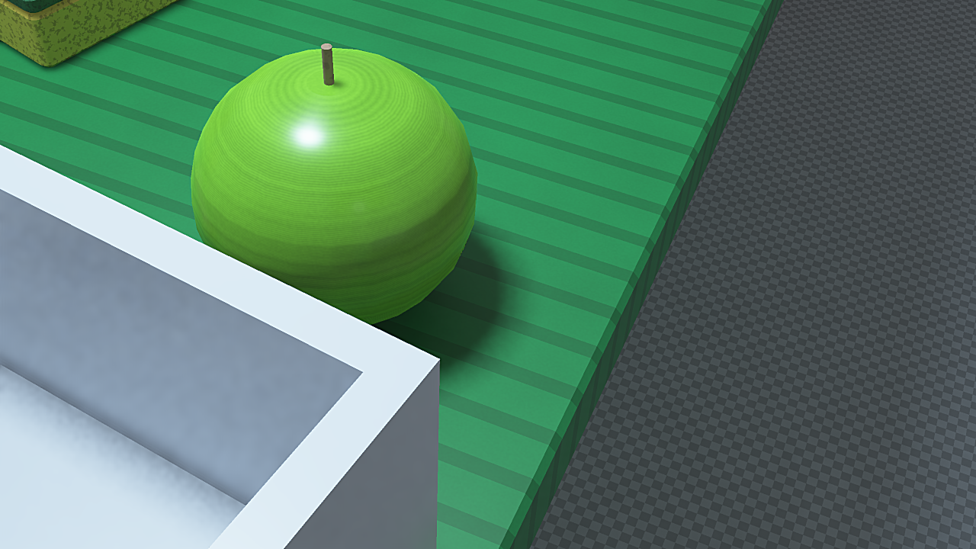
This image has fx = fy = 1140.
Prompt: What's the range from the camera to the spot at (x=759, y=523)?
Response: 116.4 cm, roughly.

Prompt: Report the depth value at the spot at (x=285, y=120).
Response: Roughly 26.4 cm from the viewpoint.

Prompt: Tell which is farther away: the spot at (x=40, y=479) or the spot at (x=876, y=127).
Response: It's the spot at (x=876, y=127).

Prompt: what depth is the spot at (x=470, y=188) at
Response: Depth: 28.5 cm.

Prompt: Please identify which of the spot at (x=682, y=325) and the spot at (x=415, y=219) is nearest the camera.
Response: The spot at (x=415, y=219) is in front.

